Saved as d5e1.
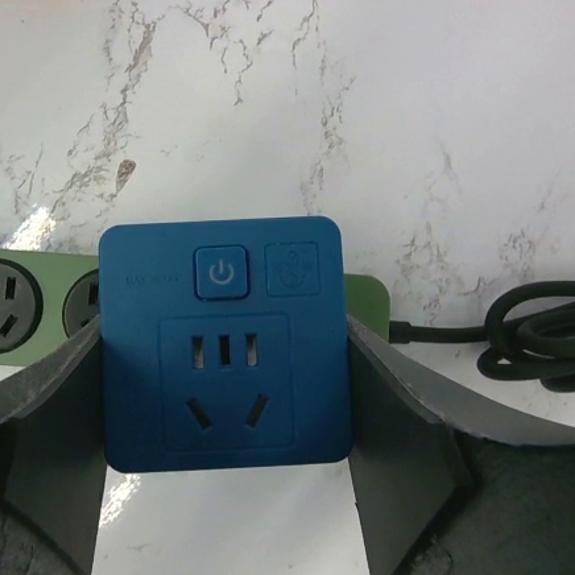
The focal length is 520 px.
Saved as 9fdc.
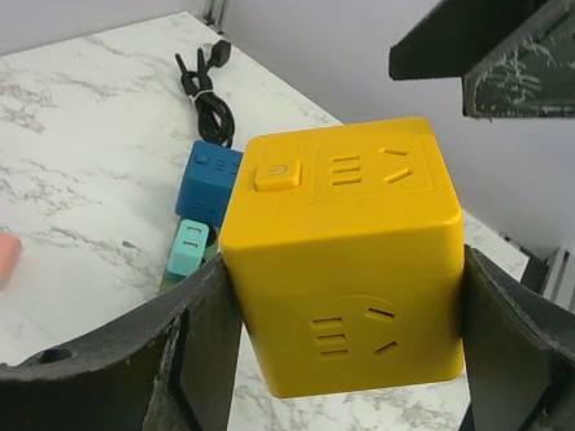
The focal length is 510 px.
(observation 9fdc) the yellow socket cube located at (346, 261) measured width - 5.7 cm
